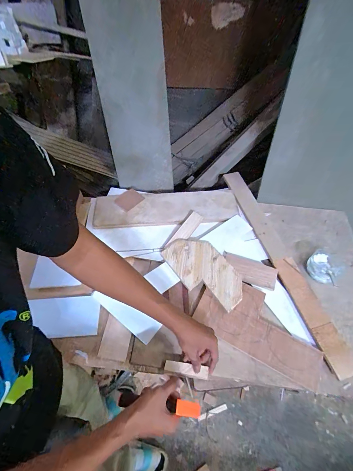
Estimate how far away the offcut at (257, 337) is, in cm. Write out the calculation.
Endpoints: (206, 288), (317, 390)
True span: about 38.0 cm
Apparent span = sqrt((317 - 206)^2 + (390 - 288)^2) = 151 px
Focal length: about 220 px
Distance = focal length * true span / apparent span = 220 * 38.0 / 151 = 55.4 cm
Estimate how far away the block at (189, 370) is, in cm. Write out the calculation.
Endpoints: (164, 366), (208, 373)
True span: about 10.3 cm
Apparent span = sqrt((208 - 164)^2 + (373 - 366)^2) = 45 px
Distance = focal length * true span / apparent span = 220 * 10.3 / 45 = 50.4 cm
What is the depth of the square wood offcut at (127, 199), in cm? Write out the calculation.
Endpoints: (119, 207), (139, 192)
True span: about 8.6 cm
Apparent span = sqrt((139 - 119)^2 + (207 - 192)^2) = 25 px
Distance = focal length * true span / apparent span = 220 * 8.6 / 25 = 75.7 cm
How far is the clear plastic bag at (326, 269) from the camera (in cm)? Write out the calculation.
Endpoints: (307, 260), (340, 274)
True span: about 10.3 cm
Apparent span = sqrt((340 - 307)^2 + (274 - 260)^2) = 36 px
Distance = focal length * true span / apparent span = 220 * 10.3 / 36 = 62.9 cm
